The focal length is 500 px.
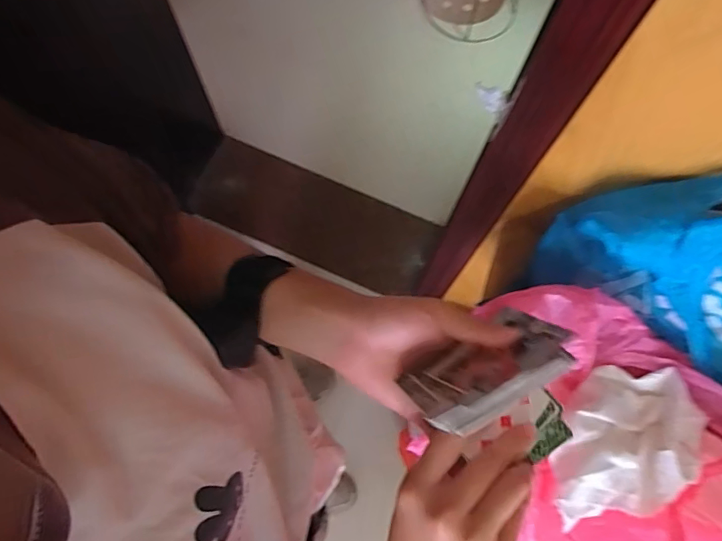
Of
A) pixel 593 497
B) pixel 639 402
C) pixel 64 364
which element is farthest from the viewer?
pixel 639 402

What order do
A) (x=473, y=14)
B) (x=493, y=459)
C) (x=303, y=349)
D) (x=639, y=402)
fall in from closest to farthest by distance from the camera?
(x=493, y=459) < (x=303, y=349) < (x=639, y=402) < (x=473, y=14)

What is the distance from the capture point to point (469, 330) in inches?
12.45

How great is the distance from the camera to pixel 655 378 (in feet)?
1.823

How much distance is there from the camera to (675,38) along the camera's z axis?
394 millimetres

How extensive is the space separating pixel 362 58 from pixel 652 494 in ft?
5.529

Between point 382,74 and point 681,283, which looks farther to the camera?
point 382,74

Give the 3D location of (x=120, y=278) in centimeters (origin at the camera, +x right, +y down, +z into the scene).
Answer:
(-11.7, 0.4, 24.1)

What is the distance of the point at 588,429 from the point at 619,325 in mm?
128

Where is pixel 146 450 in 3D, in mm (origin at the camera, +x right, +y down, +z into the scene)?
(-105, 87, 242)

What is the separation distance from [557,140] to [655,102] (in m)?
0.118

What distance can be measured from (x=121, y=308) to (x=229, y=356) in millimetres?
97

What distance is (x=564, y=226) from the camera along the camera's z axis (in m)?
0.628

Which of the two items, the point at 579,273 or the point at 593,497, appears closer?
the point at 593,497

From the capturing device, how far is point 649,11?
385 mm

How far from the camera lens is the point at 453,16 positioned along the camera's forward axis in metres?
1.723

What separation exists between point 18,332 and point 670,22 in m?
0.473

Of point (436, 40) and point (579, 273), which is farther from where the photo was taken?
point (436, 40)

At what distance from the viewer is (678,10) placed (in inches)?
14.72

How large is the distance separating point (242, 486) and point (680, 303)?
50.5cm

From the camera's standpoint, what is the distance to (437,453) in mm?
303

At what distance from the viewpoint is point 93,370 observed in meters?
0.224

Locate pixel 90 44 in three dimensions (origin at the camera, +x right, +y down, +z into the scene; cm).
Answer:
(-74.7, -62.5, 137.5)
